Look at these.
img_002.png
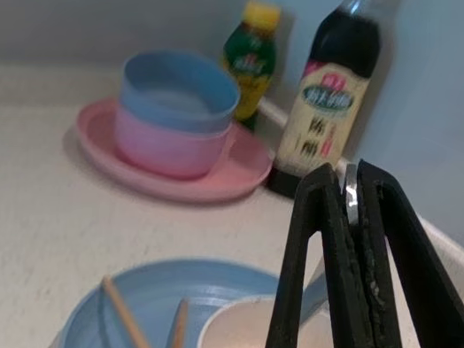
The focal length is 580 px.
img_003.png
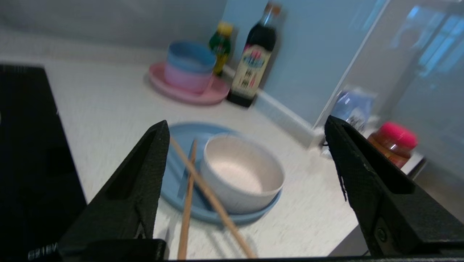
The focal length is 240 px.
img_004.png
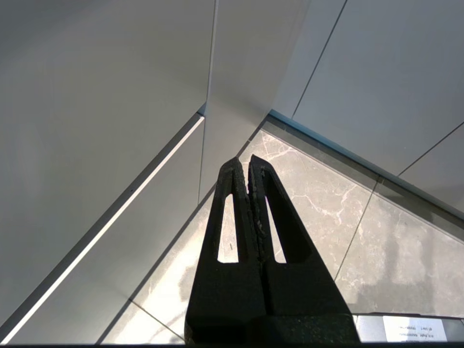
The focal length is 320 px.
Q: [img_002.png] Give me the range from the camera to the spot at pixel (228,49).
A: 0.705 metres
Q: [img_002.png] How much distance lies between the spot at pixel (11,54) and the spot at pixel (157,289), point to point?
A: 0.383 metres
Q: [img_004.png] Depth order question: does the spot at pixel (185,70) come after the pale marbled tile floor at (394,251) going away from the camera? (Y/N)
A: N
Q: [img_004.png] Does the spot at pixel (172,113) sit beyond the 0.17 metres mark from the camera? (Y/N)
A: Y
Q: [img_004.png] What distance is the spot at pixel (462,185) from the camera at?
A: 0.772 metres
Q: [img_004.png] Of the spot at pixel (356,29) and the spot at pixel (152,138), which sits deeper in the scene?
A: the spot at pixel (356,29)
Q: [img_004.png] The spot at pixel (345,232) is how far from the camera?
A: 0.891 metres
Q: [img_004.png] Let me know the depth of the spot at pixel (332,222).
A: 0.901 metres
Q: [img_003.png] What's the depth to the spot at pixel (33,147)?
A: 0.279 metres
